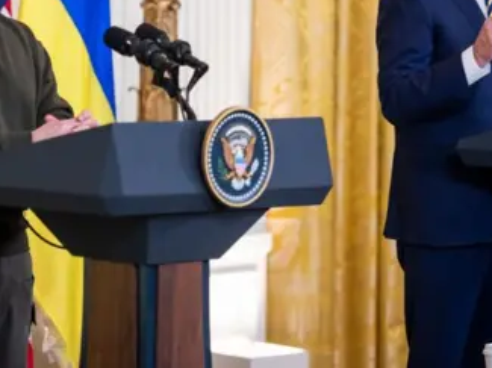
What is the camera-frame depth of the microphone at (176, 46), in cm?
294.7
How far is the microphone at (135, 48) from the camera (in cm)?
296.3
